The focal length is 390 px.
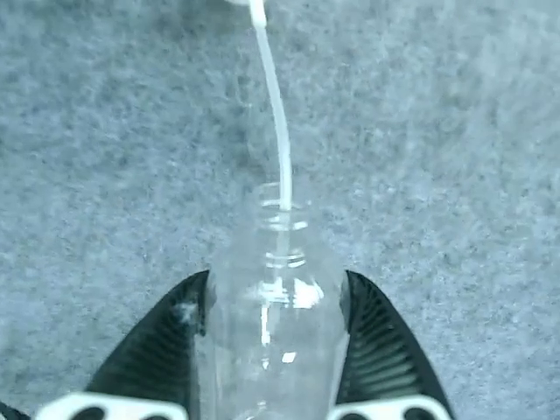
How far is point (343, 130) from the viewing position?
167 mm

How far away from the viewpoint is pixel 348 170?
0.17m

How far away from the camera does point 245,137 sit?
161 millimetres

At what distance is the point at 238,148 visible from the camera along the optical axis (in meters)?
0.16

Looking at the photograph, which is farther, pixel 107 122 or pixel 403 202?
pixel 403 202

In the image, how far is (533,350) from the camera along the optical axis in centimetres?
22.1

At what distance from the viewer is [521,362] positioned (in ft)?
0.73

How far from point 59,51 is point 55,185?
50mm

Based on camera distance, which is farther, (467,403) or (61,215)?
(467,403)

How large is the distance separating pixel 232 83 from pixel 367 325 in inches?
4.10

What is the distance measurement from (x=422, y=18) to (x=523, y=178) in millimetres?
90

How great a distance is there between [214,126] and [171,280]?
0.230ft

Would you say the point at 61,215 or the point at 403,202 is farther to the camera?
the point at 403,202

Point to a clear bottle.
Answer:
[275,332]

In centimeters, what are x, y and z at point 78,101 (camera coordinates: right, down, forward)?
(-7.9, -4.1, 14.7)

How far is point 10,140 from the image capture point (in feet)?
0.48

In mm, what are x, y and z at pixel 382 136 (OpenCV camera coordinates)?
(40, -32, 170)

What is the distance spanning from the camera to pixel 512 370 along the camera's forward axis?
0.22 meters
